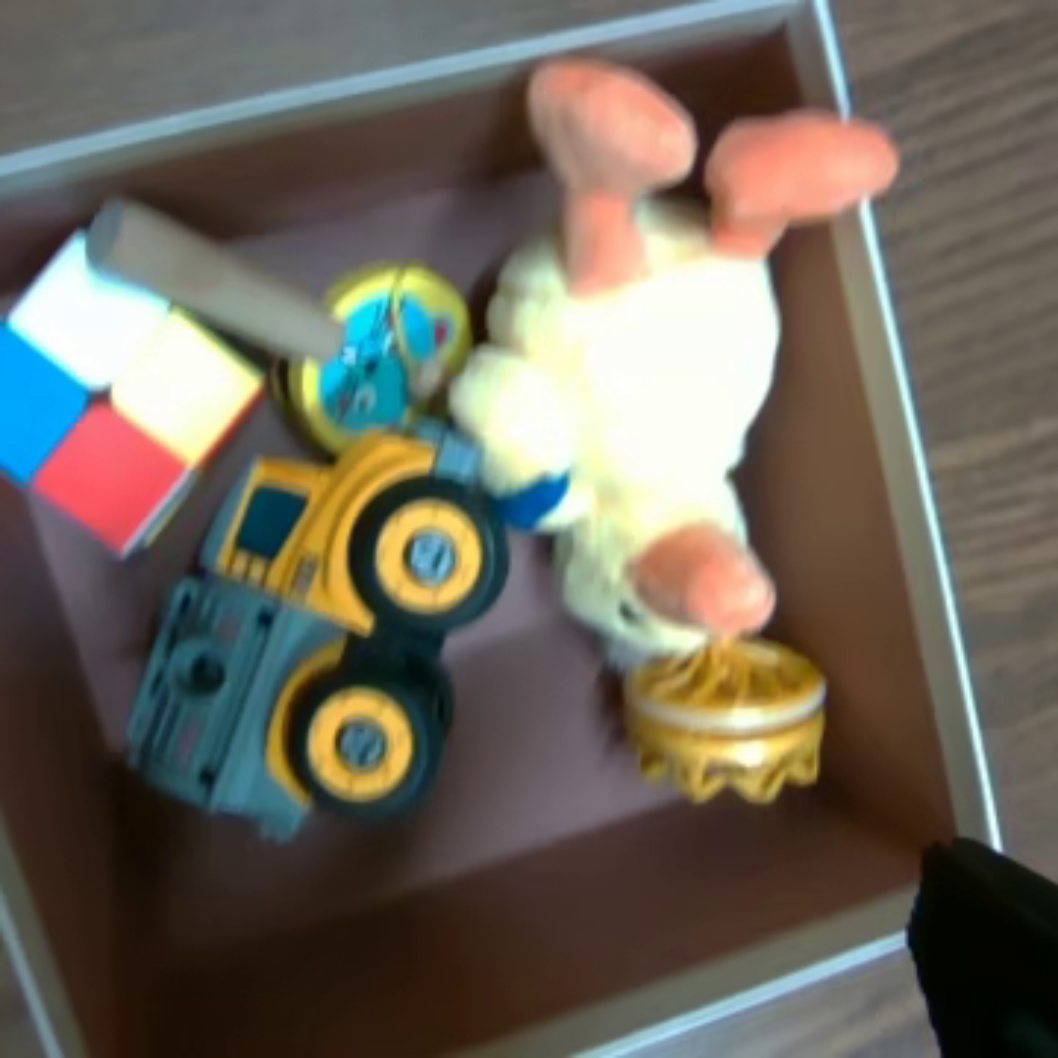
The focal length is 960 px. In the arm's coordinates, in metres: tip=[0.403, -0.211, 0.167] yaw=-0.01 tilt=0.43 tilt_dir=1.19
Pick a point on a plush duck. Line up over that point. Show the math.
Plush duck: at (612, 386)
Going straight down, the gripper lands at: (363, 655)
Offset right in the image ≈ 0.051 m
Offset up in the image ≈ 0.059 m
Image right, in the arm's axes = (cos(yaw), sin(yaw)) = (cos(-0.01), sin(-0.01)) = (1.000, -0.010)
Image up, in the arm's axes = (-sin(yaw), cos(yaw)) = (0.010, 1.000)
Move = offset right × image right + offset up × image up = 0.051 × (1.000, -0.010) + 0.059 × (0.010, 1.000) = (0.052, 0.058) m
New position = tip + move = (0.403, -0.211) + (0.052, 0.058) = (0.455, -0.153) m
Length of the move = √(0.052² + 0.058²) = 0.078 m
Already lined up (within 0.02 m)? 0.078 ≥ 0.02, so no
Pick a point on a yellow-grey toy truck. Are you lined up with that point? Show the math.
Yellow-grey toy truck: at (292, 709)
Going straight down, the gripper lands at: (363, 655)
Offset right in the image ≈ -0.016 m
Offset up in the image ≈ -0.012 m
Image right, in the arm's axes = (cos(yaw), sin(yaw)) = (cos(-0.01), sin(-0.01)) = (1.000, -0.010)
Image up, in the arm's axes = (-sin(yaw), cos(yaw)) = (0.010, 1.000)
Move = offset right × image right + offset up × image up = -0.016 × (1.000, -0.010) + (-0.012) × (0.010, 1.000) = (-0.016, -0.012) m
New position = tip + move = (0.403, -0.211) + (-0.016, -0.012) = (0.387, -0.223) m
Length of the move = √((-0.016)² + (-0.012)²) = 0.02000 m
Lined up (within 0.02 m)? 0.02000 ≥ 0.02, so no
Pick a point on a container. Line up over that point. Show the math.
Container: at (580, 912)
Going straight down, the gripper lands at: (363, 655)
Offset right in the image ≈ 0.057 m
Offset up in the image ≈ -0.071 m
Image right, in the arm's axes = (cos(yaw), sin(yaw)) = (cos(-0.01), sin(-0.01)) = (1.000, -0.010)
Image up, in the arm's axes = (-sin(yaw), cos(yaw)) = (0.010, 1.000)
Move = offset right × image right + offset up × image up = 0.057 × (1.000, -0.010) + (-0.071) × (0.010, 1.000) = (0.056, -0.072) m
New position = tip + move = (0.403, -0.211) + (0.056, -0.072) = (0.459, -0.283) m
Length of the move = √(0.056² + (-0.072)²) = 0.091 m
Already lined up (within 0.02 m)? 0.091 ≥ 0.02, so no
